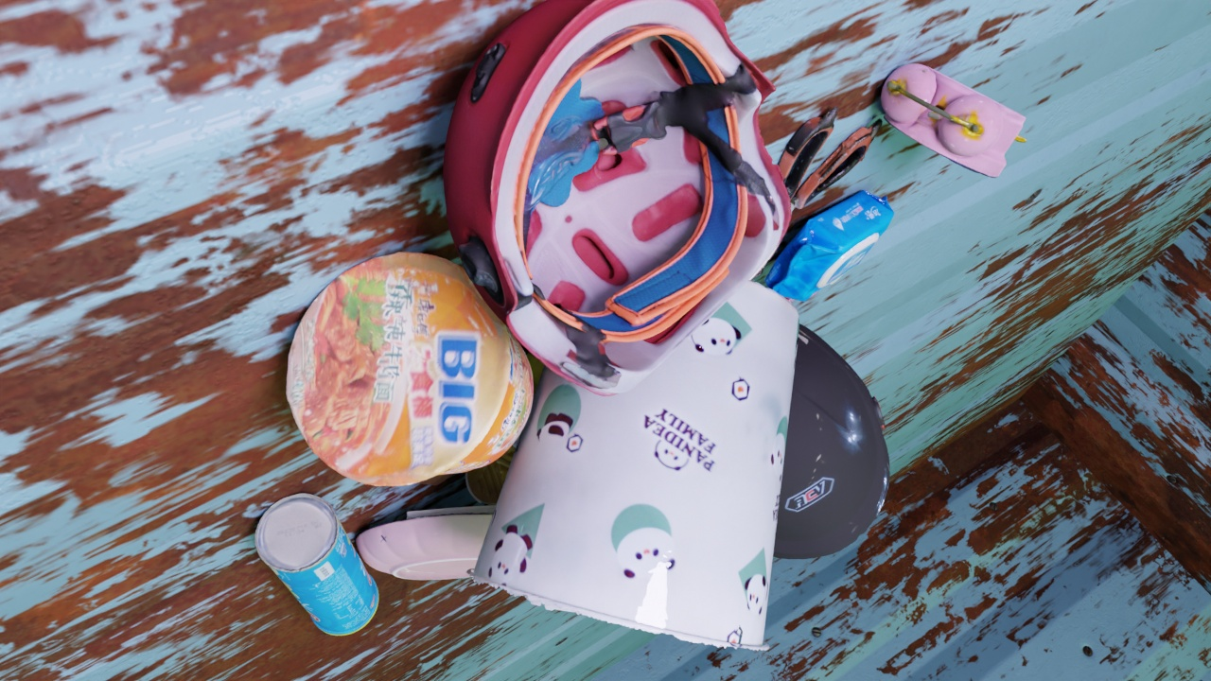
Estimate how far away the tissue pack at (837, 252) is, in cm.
92.0
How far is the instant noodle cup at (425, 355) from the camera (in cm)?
59.6
